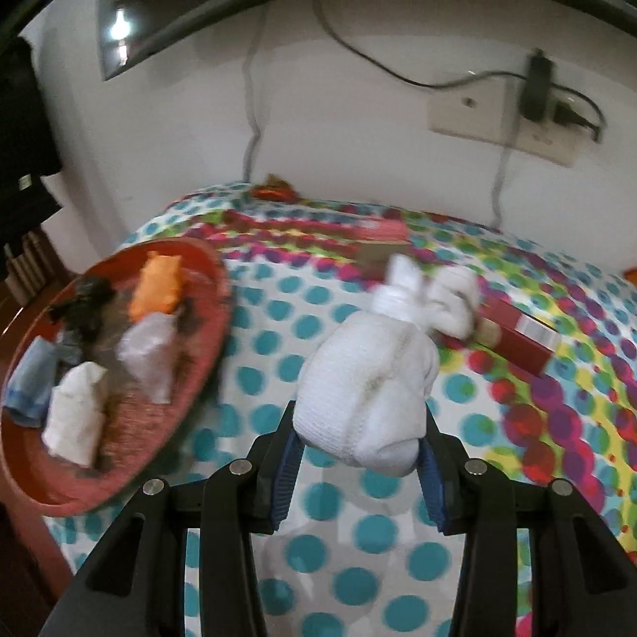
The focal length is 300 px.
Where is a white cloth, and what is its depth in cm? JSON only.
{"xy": [364, 385], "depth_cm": 8.9}
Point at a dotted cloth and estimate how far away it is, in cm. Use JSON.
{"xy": [367, 547], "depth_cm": 13.7}
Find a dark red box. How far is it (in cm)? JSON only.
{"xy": [517, 337], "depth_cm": 19.9}
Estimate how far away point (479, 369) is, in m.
0.214
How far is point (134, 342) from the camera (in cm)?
17.4
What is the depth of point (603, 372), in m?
0.201
